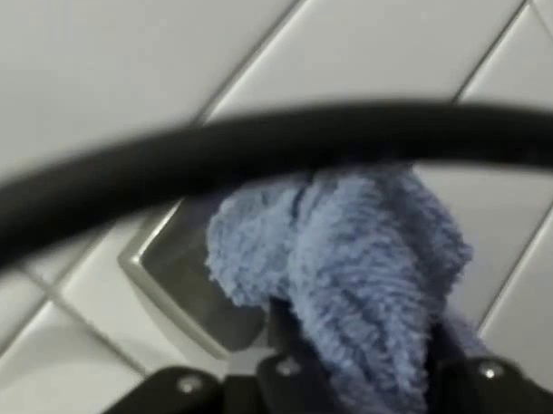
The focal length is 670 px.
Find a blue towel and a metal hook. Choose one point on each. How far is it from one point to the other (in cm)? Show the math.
Blue towel: pixel (359, 266), depth: about 14.2 cm
Metal hook: pixel (196, 287), depth: about 21.6 cm
Offset across the image: about 3.9 cm
Depth offset = 21.6 - 14.2 = 7.4 cm
Straight-line distance = sqrt(offset across the image^2 + depth offset^2) = sqrt(3.9^2 + 7.4^2) = 8.4 cm
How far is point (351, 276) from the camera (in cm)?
14.2
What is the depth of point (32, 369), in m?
0.211
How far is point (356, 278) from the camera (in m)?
0.142
